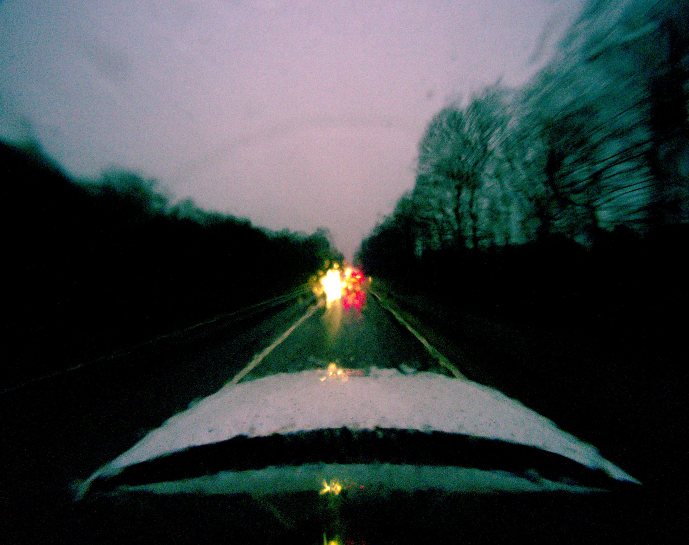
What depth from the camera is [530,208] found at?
12.8m

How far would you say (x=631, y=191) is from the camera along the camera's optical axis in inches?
402

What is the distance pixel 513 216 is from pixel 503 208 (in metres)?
1.63

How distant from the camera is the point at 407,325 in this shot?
24.5ft

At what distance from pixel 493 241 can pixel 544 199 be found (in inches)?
248

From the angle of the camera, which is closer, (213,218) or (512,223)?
(512,223)

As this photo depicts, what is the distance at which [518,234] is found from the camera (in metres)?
14.6

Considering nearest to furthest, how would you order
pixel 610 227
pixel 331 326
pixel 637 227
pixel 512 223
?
1. pixel 331 326
2. pixel 637 227
3. pixel 610 227
4. pixel 512 223

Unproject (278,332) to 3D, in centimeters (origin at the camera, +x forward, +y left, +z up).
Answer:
(660, 180, -156)

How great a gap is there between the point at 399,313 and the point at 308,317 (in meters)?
3.32

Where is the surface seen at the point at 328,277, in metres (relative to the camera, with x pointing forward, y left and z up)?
(46.32, 3.79, -1.20)

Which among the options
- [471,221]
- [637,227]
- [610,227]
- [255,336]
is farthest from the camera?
[471,221]

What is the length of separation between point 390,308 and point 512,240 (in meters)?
13.9

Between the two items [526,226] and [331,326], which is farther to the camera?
[526,226]

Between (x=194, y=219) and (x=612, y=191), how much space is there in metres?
34.6

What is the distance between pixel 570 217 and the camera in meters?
13.3

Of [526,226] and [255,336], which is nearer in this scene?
[255,336]

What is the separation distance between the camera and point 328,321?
7845 mm

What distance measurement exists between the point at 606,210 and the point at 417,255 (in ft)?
85.8

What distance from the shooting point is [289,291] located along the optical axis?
23590mm

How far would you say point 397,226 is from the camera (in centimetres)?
3862

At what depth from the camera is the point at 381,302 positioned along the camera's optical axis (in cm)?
1387

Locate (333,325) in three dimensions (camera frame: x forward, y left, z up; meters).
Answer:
(7.31, 0.45, -1.53)
